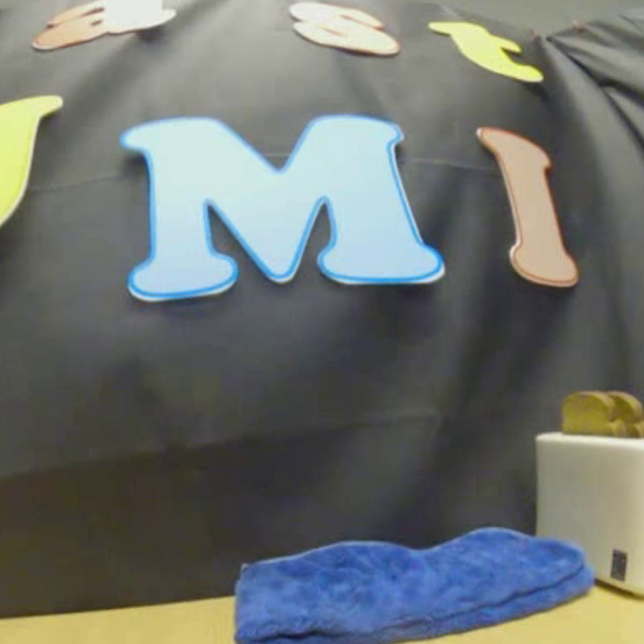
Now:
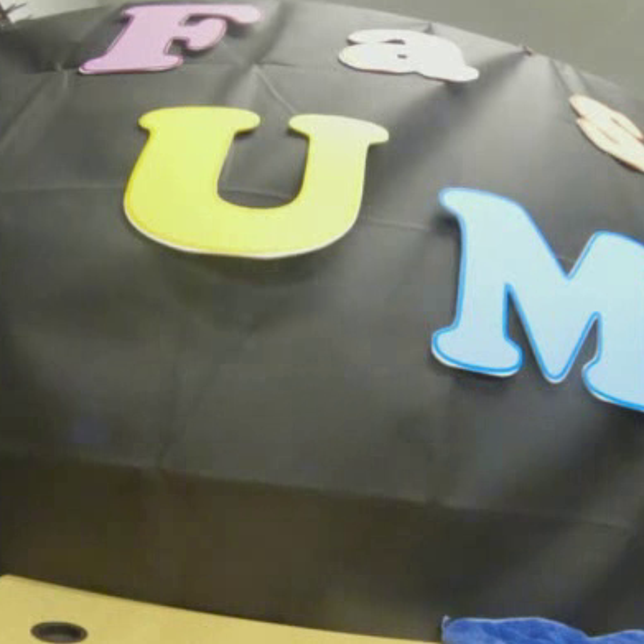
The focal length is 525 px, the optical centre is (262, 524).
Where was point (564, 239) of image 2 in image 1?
[273, 137]
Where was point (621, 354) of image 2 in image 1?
[365, 231]
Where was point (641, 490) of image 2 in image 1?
[439, 369]
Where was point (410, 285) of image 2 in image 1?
[103, 236]
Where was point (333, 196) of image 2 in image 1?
[3, 179]
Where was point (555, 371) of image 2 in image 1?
[282, 269]
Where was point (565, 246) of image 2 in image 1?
[276, 143]
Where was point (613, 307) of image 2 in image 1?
[343, 186]
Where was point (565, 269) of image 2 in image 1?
[277, 165]
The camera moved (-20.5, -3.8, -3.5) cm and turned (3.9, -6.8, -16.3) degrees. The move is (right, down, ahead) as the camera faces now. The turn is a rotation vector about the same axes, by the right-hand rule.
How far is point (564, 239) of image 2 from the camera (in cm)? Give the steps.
Same point in image 1: (273, 137)
Lens distortion: too large to triangulate
Depth by eye ≈ 55.6 cm
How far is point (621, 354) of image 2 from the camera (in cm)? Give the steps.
Same point in image 1: (365, 231)
Lens distortion: too large to triangulate
Depth by eye ≈ 56.3 cm
